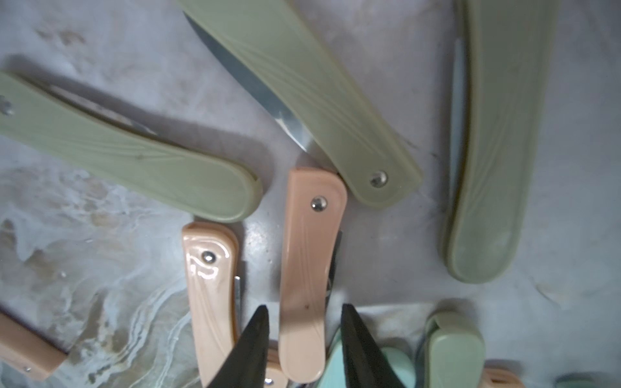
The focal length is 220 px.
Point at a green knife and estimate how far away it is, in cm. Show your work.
Pixel: (48, 117)
Edge pixels: (111, 180), (135, 122)
Span in pixels = √((135 - 111)² + (180 - 122)²) = 63 px
Physical span ≈ 2.1 cm
Distance = focal length × physical span / span in pixels = 220 × 2.1 / 63 = 7.3 cm
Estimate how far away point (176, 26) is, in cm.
7.0
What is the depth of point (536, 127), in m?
0.06
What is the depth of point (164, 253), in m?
0.10
